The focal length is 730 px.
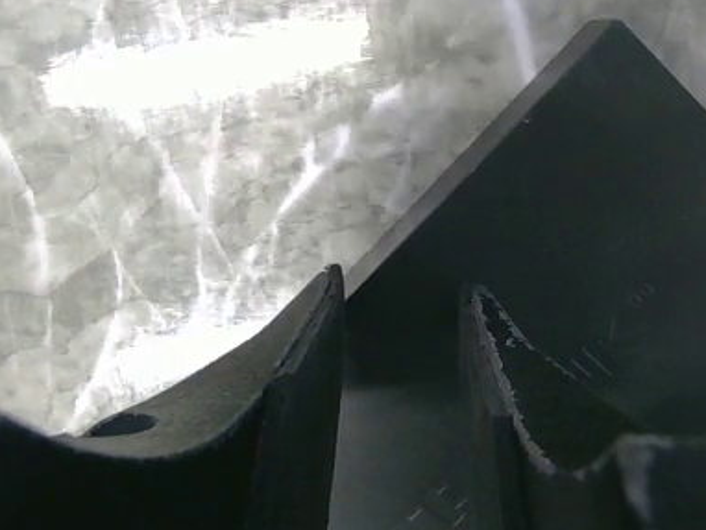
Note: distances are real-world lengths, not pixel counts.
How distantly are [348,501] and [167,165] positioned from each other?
0.290ft

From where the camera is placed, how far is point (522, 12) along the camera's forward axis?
0.16 meters

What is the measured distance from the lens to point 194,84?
16.9 centimetres

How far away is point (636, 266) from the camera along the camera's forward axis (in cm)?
14.7

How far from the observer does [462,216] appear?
0.488ft

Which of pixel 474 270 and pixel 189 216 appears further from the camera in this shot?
pixel 189 216

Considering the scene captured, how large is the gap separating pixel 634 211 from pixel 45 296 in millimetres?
142

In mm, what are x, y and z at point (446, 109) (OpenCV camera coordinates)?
(22, -36, 165)

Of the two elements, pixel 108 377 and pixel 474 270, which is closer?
pixel 474 270

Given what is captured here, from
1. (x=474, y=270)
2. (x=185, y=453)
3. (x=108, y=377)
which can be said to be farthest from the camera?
(x=108, y=377)

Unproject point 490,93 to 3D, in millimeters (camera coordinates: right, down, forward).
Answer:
(32, -40, 163)

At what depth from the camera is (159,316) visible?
188 mm

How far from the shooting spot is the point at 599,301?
15.0cm

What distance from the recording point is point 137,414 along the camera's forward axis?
0.275 feet

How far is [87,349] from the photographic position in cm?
19.2

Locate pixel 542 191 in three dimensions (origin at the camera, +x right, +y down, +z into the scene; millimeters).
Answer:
(39, -15, 145)

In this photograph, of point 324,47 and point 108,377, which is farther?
point 108,377

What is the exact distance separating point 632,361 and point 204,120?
11.1 centimetres

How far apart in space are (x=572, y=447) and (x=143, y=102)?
0.14m

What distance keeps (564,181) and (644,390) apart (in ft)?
0.16

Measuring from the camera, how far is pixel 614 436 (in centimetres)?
7.3

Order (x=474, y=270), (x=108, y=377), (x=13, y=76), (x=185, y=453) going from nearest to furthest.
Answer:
1. (x=185, y=453)
2. (x=474, y=270)
3. (x=13, y=76)
4. (x=108, y=377)

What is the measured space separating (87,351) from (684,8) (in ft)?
0.55
